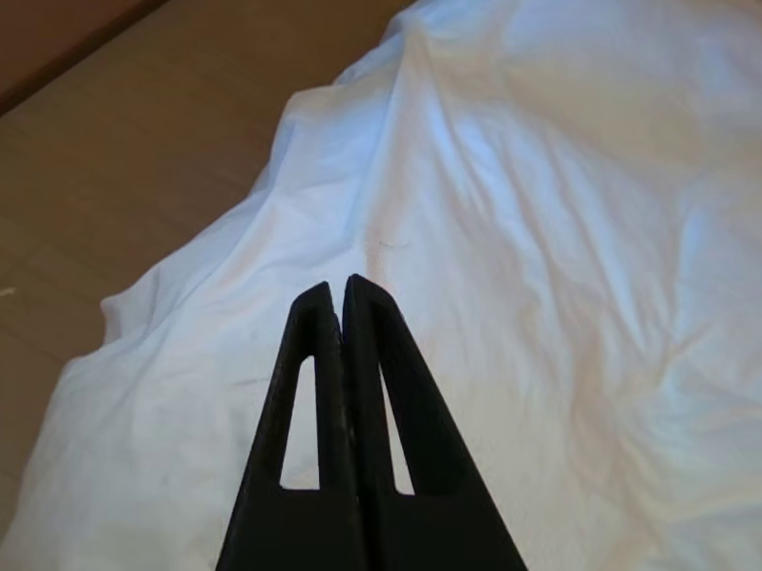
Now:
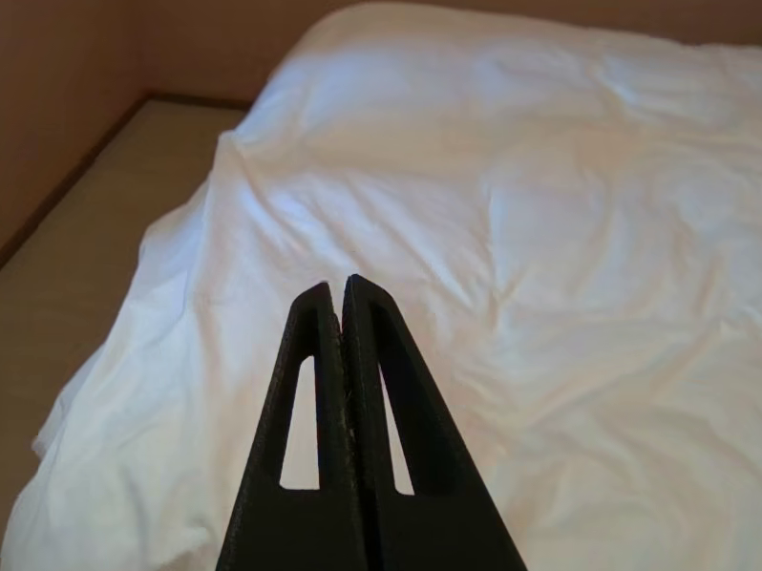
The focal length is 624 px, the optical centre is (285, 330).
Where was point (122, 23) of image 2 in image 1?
out of view
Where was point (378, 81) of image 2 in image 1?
[598, 20]
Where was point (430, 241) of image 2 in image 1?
[618, 250]
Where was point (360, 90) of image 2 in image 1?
[577, 23]
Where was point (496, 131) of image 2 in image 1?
[708, 137]
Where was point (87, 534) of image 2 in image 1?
[172, 469]
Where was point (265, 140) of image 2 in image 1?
[465, 46]
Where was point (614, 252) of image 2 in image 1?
out of view
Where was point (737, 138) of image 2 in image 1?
out of view
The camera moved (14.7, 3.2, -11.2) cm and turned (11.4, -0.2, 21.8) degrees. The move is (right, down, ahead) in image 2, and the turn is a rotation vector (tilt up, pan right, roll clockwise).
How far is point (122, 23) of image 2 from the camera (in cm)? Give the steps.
Match in image 1: out of view, so can't triangulate
Depth by eye ≈ 224.6 cm
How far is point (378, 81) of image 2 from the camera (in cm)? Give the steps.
Match in image 1: (598, 20)
Lens distortion: small
Corrected for the turn = (598, 20) rotated by (-11.4, 0.2, -21.8) degrees = (470, 76)
Parallax in x = 470 - 378 = 92 px
Pixels from centre = 470 - 285 = 185 px
Depth = (focal length × move right - pixels from centre × move ahead) / parallax = (624 × 14.7 - 185 × (-11.2)) / 92 = (9172.8 - (-2072)) / 92 = 11244.8 / 92 = 122.2 cm
